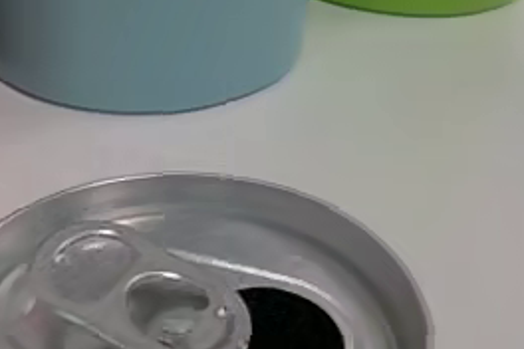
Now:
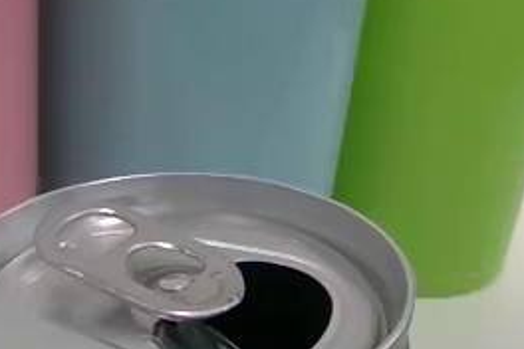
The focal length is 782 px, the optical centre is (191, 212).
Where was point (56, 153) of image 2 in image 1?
out of view
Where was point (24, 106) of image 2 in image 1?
out of view
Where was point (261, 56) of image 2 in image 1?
out of view
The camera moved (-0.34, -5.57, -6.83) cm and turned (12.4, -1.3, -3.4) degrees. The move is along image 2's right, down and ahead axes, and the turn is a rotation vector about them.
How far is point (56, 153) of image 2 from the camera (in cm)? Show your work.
Same point in image 1: out of view, so can't triangulate
Depth ≈ 34.7 cm
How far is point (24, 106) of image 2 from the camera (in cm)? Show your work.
Same point in image 1: out of view, so can't triangulate
Depth ≈ 28.9 cm
